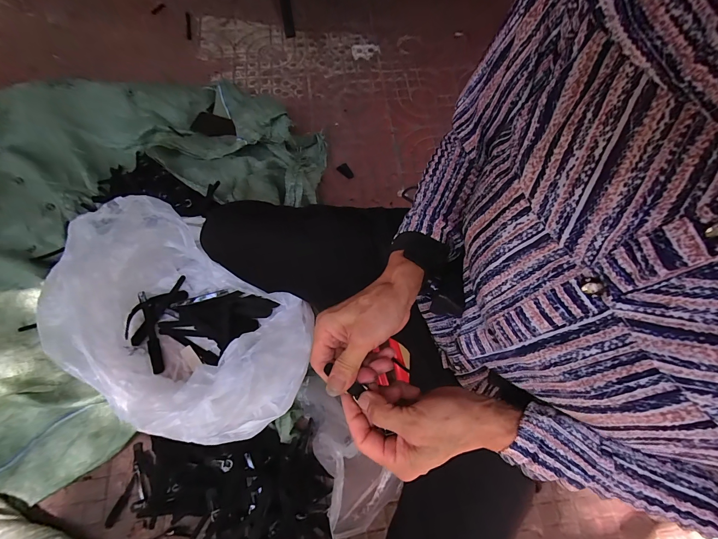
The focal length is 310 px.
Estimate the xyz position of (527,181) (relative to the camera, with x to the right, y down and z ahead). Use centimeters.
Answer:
(10.0, -5.3, 18.6)

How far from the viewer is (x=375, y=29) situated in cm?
127.2

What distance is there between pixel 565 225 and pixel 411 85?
44.21 inches

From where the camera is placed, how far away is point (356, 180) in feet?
3.111

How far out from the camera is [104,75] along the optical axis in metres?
1.186

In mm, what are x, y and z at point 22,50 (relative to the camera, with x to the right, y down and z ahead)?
(-1258, -820, 1165)

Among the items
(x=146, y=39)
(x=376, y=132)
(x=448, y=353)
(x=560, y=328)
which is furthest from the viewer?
(x=146, y=39)

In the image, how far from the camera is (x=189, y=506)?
0.656 meters

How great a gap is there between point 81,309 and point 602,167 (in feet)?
1.961

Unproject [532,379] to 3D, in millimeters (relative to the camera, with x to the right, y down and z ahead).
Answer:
(130, 83, 234)

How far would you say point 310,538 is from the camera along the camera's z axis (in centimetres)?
65.0

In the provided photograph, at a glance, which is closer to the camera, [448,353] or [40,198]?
[448,353]

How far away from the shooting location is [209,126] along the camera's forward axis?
0.992 meters

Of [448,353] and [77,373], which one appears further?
[77,373]

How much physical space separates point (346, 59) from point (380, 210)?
0.972m

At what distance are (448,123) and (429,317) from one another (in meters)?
0.875

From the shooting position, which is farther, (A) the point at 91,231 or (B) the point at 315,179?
(B) the point at 315,179

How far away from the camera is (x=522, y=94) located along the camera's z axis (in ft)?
0.722

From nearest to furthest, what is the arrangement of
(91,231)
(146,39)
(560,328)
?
(560,328) < (91,231) < (146,39)

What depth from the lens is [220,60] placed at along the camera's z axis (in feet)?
3.776

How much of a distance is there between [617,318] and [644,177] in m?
0.078

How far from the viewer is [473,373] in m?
0.342

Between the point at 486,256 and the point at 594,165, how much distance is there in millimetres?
83
